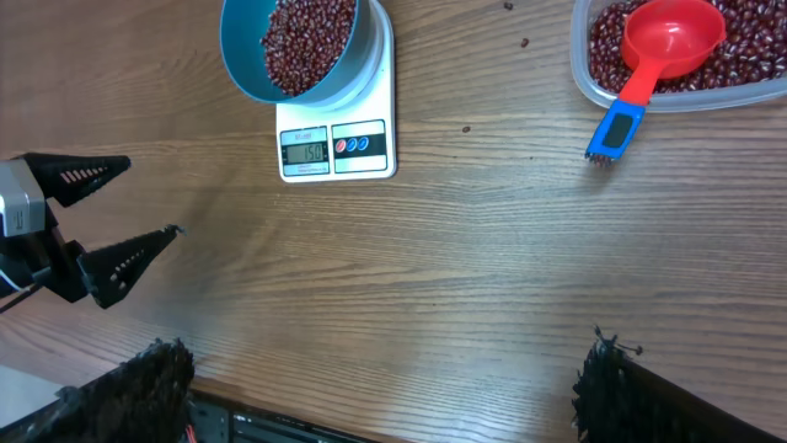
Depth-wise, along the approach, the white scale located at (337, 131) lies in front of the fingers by 38.3cm.
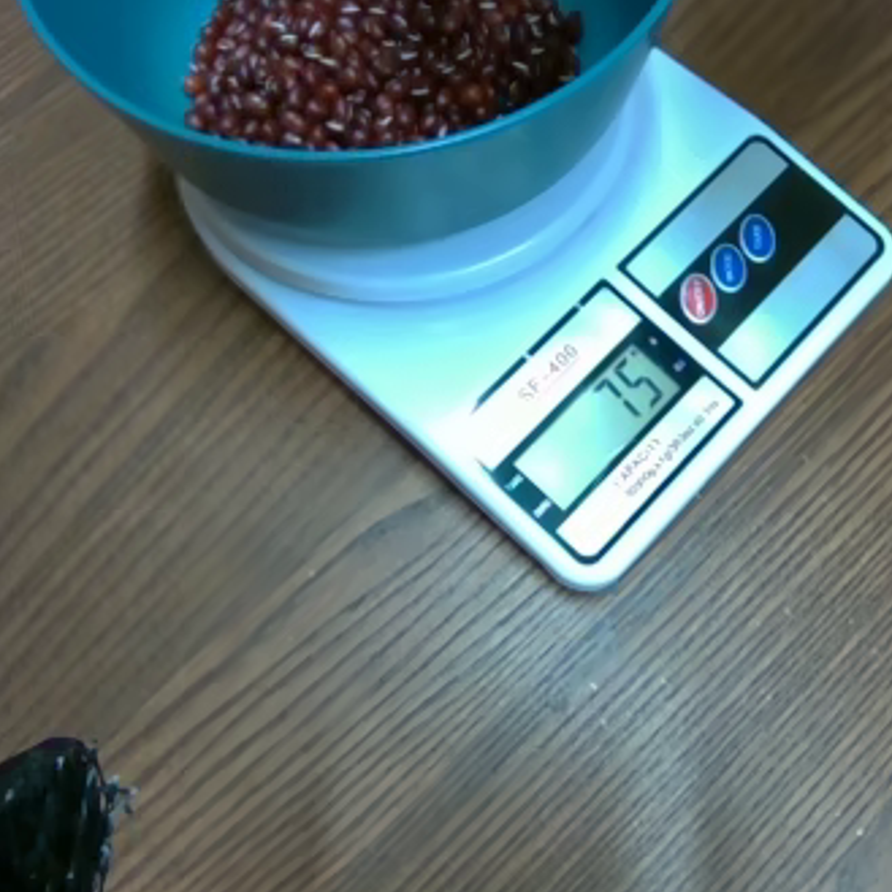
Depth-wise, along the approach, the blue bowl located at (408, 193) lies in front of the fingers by 13.7cm.
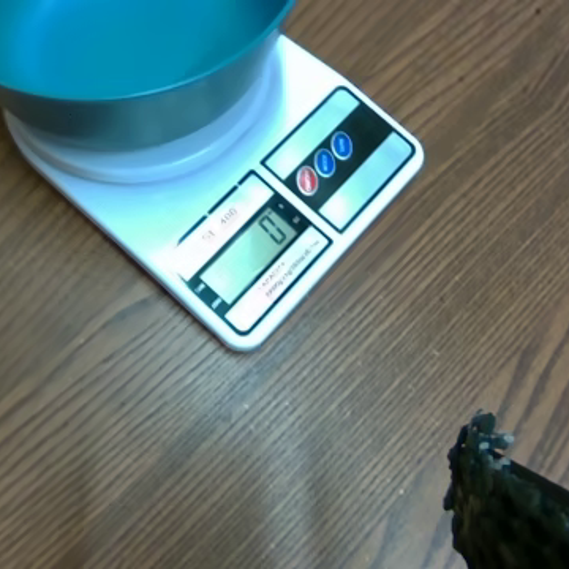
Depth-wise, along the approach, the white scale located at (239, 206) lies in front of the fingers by 17.9cm.
